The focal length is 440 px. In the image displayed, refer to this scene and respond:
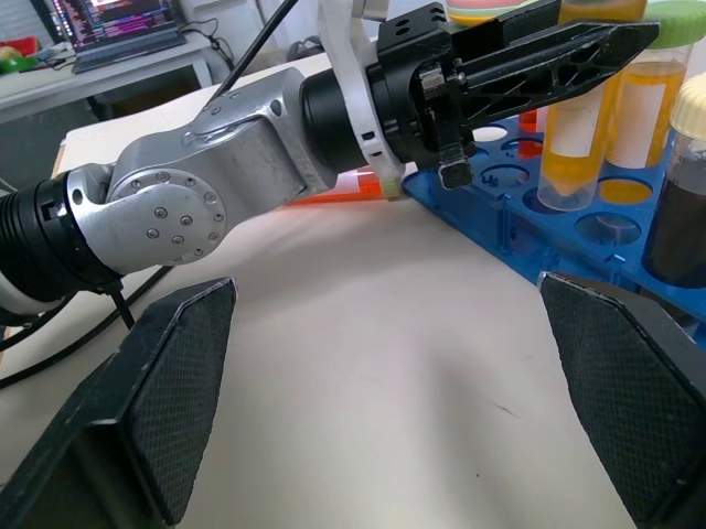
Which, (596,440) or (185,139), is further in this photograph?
(185,139)

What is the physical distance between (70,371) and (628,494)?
0.283 metres

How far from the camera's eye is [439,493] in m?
0.163

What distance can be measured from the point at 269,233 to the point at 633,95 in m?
0.243

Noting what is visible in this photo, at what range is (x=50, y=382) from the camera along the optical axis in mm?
254

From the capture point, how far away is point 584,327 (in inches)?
3.22

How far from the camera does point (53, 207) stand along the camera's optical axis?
191mm

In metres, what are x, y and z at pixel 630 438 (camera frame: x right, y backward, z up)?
(0.045, -0.069, -0.028)

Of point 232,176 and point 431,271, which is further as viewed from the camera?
point 431,271

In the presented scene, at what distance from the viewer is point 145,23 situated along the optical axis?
1.171 metres

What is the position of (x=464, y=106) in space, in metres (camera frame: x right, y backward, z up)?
(0.046, -0.173, 0.063)

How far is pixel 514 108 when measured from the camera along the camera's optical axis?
17.2 centimetres

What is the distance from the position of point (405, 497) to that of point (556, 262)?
142mm

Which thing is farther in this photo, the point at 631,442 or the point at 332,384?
the point at 332,384

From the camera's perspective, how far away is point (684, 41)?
7.67 inches

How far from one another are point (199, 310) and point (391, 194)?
0.883 ft

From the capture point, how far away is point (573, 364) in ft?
0.282

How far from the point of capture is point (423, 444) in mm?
180

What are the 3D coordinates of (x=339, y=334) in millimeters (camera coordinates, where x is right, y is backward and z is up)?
(-5, -237, -38)

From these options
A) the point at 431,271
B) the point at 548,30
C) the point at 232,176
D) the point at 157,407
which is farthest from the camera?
the point at 431,271

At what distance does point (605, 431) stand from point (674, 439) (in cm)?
1.6

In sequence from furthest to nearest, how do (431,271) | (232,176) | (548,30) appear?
(431,271) > (232,176) > (548,30)

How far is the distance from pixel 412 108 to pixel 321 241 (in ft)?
0.497
